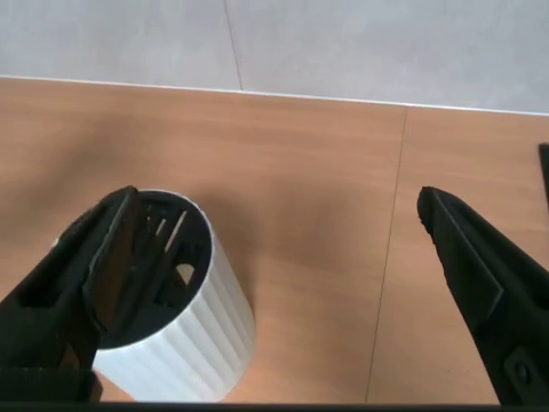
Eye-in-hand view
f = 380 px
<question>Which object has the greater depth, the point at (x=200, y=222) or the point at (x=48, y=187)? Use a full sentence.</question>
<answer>Of the pair the point at (x=200, y=222) and the point at (x=48, y=187), the one farther out is the point at (x=48, y=187).</answer>
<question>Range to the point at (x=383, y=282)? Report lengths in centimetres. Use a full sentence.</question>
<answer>By my estimate, the point at (x=383, y=282) is 49.7 cm from the camera.</answer>
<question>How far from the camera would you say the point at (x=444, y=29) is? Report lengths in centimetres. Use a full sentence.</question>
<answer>The point at (x=444, y=29) sits 55.1 cm from the camera.</answer>
